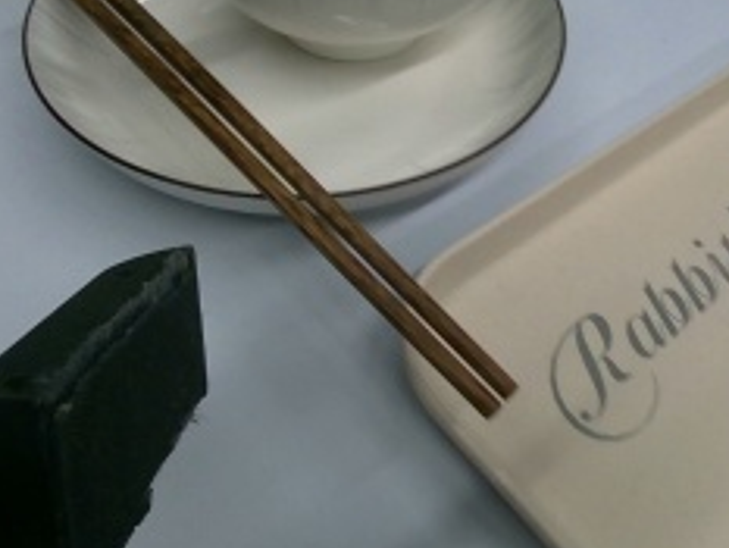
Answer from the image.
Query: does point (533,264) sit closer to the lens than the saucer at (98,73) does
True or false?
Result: true
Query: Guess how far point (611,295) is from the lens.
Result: about 19.8 cm
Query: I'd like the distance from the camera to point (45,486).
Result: about 6.5 cm
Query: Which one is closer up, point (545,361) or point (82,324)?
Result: point (82,324)
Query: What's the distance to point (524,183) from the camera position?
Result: about 22.6 cm
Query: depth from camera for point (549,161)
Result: about 23.2 cm
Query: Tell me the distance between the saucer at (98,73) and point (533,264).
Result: about 16.0 cm
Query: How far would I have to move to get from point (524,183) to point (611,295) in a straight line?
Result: about 5.1 cm
